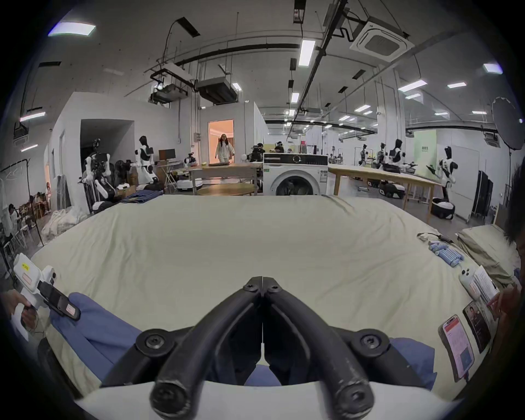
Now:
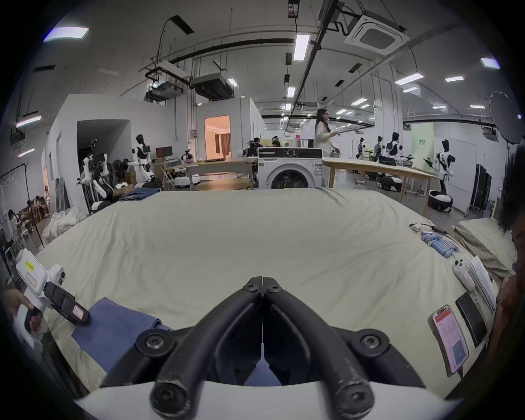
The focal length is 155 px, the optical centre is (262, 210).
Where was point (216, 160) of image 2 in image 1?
[219, 165]
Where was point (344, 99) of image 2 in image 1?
[347, 106]
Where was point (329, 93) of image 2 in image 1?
[333, 99]
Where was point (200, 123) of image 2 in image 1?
[204, 126]
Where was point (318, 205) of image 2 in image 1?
[326, 213]
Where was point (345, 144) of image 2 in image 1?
[348, 150]
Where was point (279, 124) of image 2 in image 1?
[282, 130]
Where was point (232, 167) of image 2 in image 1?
[235, 172]
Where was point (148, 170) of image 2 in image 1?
[150, 172]
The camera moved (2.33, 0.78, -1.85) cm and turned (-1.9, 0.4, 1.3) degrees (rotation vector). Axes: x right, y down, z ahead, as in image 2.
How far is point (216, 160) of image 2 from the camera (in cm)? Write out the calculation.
Same point in image 1: (219, 165)
Lens distortion: small
Corrected for the turn = (219, 165) rotated by (1.9, -0.4, -1.3) degrees = (216, 160)
Shift in x = 216 − 216 = 0 px, too small to triangulate
Depth ≈ 155.3 cm
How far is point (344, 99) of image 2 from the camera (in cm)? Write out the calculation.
Same point in image 1: (347, 106)
Lens distortion: too large to triangulate
Depth ≈ 600.0 cm
